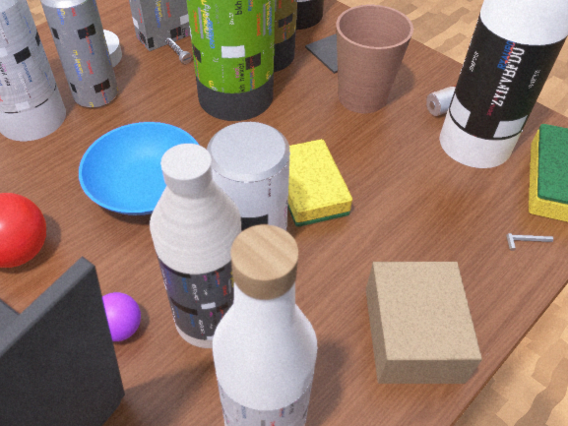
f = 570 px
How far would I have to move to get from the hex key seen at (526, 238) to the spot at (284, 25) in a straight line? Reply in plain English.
Straight-line distance, the hex key seen at (526, 238) to the spot at (284, 25): 346 millimetres.

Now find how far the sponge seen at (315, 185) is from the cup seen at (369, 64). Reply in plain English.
A straight line from the cup seen at (369, 64) to the sponge seen at (315, 185) would be 144 millimetres long.

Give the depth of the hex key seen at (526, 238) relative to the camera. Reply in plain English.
The distance from the camera to the hex key seen at (526, 238) is 547 millimetres.

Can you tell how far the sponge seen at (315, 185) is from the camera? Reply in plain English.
The z-distance from the camera to the sponge seen at (315, 185) is 554 millimetres.

